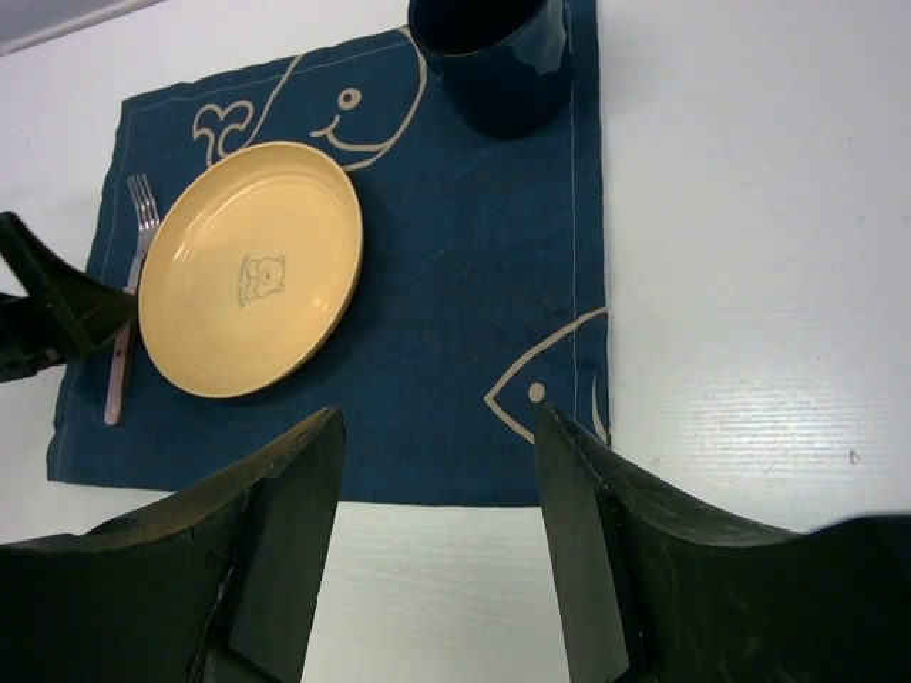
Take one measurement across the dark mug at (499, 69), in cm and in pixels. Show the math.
Actual span ≈ 8.8 cm
Edge pixels: (432, 69), (570, 69)
Apparent span = 570 - 432 = 138 px
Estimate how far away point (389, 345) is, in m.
0.373
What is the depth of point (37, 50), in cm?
64.1
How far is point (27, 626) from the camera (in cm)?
4.6
